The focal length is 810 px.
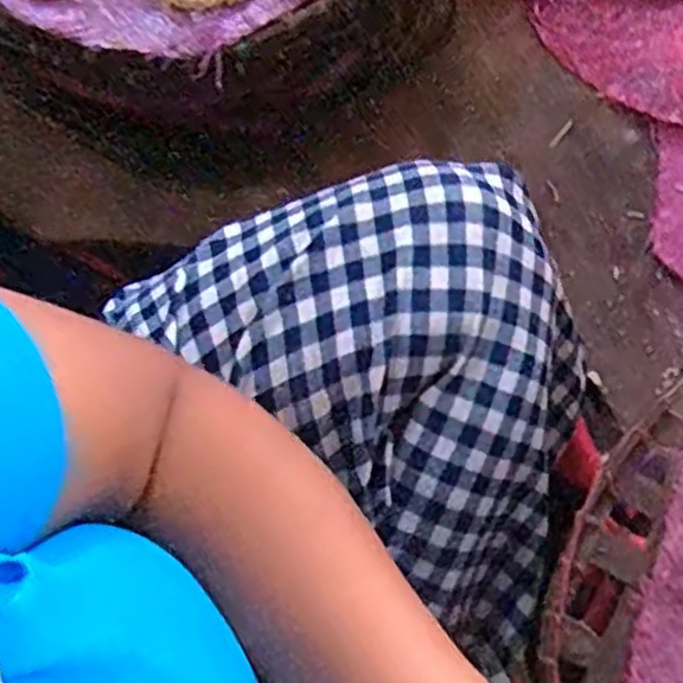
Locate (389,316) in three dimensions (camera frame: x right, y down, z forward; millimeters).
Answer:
(25, -14, 413)

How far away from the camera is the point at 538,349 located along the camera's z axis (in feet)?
1.454

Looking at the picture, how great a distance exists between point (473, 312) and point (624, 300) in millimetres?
249

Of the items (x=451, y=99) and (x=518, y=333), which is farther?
(x=451, y=99)

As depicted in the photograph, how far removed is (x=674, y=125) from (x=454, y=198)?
309mm

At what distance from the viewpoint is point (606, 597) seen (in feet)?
1.288

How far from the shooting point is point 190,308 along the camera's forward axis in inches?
17.55

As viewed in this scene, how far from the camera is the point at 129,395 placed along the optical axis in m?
0.343

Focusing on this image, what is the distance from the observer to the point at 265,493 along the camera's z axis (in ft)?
1.154

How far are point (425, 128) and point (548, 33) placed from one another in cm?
13.4

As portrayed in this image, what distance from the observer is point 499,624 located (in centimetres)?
49.4

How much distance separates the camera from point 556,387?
50.3cm

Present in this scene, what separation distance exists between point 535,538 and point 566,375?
0.318 ft

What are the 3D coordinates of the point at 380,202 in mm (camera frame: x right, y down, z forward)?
(21, -77, 436)

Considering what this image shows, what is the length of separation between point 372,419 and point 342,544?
0.288 ft

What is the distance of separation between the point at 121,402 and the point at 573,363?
28.4cm

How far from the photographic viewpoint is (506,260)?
43.1 centimetres

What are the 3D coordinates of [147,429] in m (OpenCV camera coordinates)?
(-0.077, 0.034, 0.344)

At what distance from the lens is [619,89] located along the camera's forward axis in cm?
64.1
